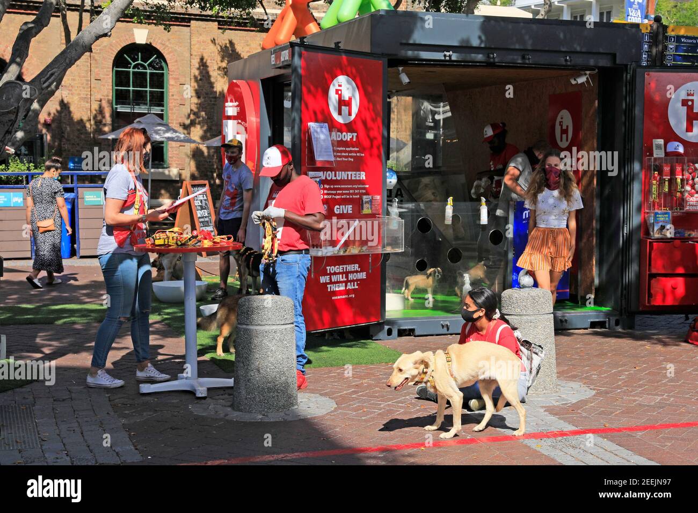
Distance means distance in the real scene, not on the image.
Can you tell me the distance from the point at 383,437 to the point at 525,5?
78.3m

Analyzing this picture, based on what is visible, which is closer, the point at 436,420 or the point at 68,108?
the point at 436,420

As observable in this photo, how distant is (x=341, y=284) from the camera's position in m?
9.05

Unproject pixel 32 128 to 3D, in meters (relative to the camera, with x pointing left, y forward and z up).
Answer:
(3.99, 10.77, 1.61)

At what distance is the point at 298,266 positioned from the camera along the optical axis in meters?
7.23

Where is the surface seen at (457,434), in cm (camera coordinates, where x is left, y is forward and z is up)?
(-76, 603, -126)

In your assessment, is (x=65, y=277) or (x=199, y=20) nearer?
(x=65, y=277)

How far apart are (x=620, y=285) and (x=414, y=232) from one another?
260 centimetres

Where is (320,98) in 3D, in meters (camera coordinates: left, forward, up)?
(0.29, 8.63, 1.60)

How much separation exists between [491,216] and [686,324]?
3.00 meters

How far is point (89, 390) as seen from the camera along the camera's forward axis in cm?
718

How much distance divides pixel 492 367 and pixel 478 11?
11.9m

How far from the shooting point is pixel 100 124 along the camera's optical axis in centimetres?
2262

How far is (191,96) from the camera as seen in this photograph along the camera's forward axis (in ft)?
77.3

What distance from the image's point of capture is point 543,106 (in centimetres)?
1160

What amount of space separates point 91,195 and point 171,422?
1279cm

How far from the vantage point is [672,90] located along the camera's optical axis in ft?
33.1

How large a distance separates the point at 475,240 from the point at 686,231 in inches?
99.6

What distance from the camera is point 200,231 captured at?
7141 millimetres

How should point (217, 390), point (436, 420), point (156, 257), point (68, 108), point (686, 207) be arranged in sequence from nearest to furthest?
point (436, 420), point (217, 390), point (686, 207), point (156, 257), point (68, 108)

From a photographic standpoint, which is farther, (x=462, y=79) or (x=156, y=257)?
(x=156, y=257)

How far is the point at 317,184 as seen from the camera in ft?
24.5

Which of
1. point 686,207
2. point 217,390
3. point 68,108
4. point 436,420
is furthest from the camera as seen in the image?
point 68,108
